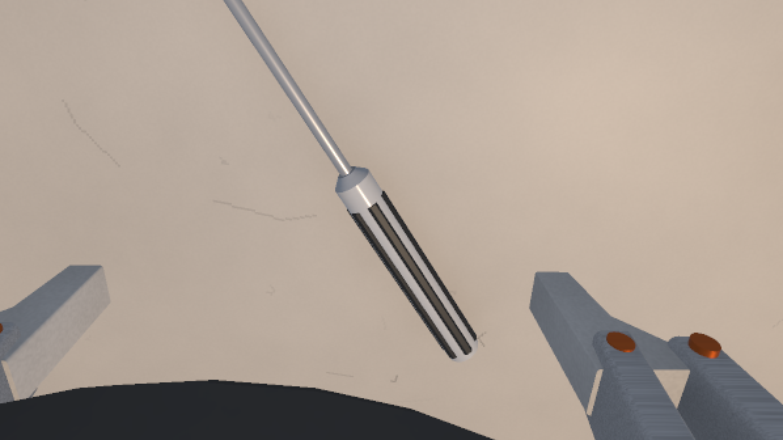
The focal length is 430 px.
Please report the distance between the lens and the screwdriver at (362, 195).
Around 114 millimetres.

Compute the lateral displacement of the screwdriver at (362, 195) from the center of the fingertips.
Should be 10 millimetres right.

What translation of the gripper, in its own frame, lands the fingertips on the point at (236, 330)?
You'd move 32 millimetres left, 38 millimetres down and 29 millimetres forward.

